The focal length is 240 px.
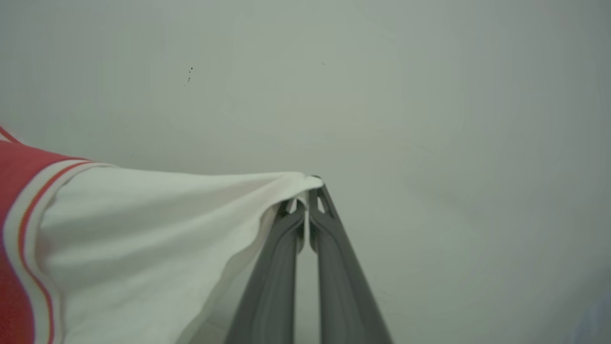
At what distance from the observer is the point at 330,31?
470 mm

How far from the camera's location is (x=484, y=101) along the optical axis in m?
0.40

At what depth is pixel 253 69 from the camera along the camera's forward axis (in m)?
0.54

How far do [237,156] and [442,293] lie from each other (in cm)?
54.6

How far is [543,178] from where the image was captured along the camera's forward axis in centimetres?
39.9

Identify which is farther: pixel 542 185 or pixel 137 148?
pixel 137 148

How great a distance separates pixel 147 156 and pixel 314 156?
431 millimetres

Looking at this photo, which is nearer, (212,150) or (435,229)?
(435,229)

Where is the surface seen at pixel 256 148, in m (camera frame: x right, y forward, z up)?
(-0.119, 0.574, 0.053)

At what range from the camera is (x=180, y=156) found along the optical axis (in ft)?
1.93

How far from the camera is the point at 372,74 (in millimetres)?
450

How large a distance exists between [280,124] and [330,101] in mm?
133

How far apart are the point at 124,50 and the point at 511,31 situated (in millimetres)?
806

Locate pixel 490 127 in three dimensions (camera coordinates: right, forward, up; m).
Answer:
(0.331, 0.406, 0.076)

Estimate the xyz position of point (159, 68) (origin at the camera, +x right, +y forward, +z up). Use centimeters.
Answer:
(-35.1, 55.2, 24.7)

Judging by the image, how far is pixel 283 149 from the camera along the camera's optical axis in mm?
565

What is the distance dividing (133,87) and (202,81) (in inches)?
6.97

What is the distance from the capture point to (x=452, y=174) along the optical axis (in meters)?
0.43

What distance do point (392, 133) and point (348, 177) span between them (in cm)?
12.2

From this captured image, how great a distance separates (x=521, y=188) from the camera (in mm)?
409

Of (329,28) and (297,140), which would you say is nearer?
(329,28)
